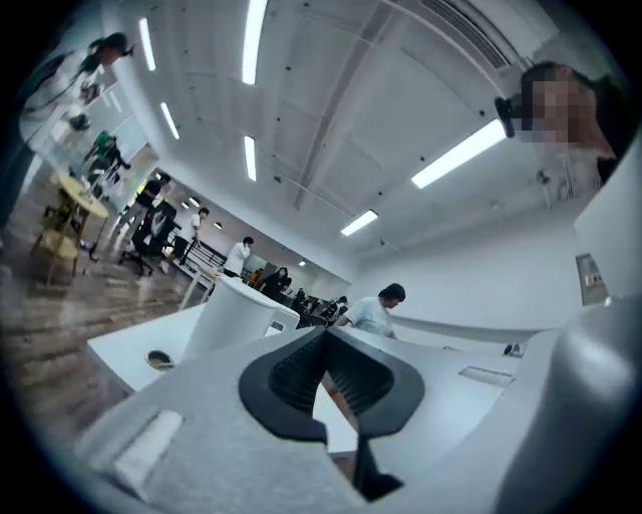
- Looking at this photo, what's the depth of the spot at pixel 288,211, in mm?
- Approximately 4271mm
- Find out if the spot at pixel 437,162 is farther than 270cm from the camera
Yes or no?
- No
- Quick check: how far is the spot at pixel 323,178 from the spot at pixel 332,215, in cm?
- Approximately 115.4cm
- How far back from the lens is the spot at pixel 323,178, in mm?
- Approximately 2974mm
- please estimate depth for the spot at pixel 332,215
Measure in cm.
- Approximately 395.5cm
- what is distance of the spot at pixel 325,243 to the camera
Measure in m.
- Approximately 4.456m
